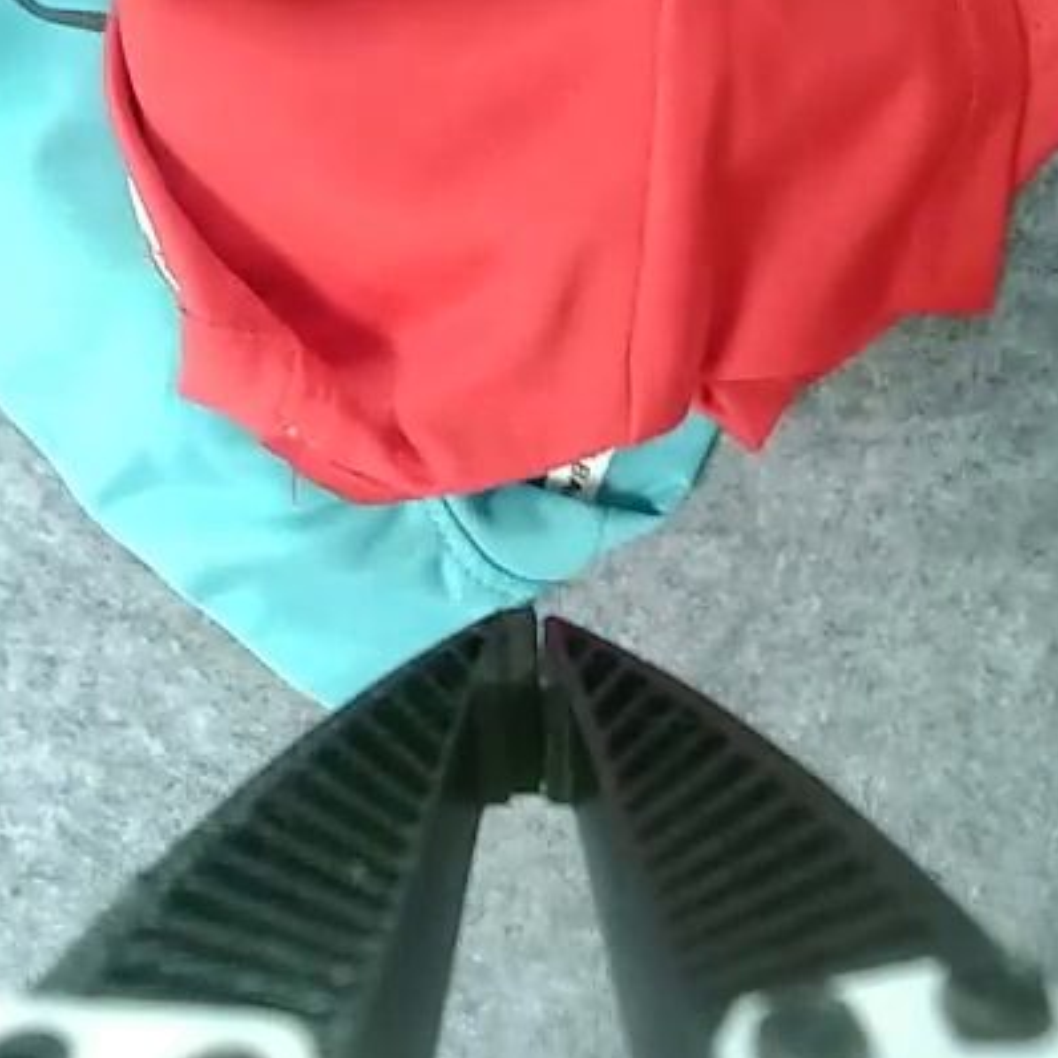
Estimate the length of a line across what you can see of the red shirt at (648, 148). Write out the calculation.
Real span ≈ 15.6 cm
Edges: (123, 148), (1051, 148)
Apparent span = 1051 − 123 = 928 px
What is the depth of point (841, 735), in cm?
23.6
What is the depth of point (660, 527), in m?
0.237
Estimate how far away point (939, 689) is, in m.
0.233
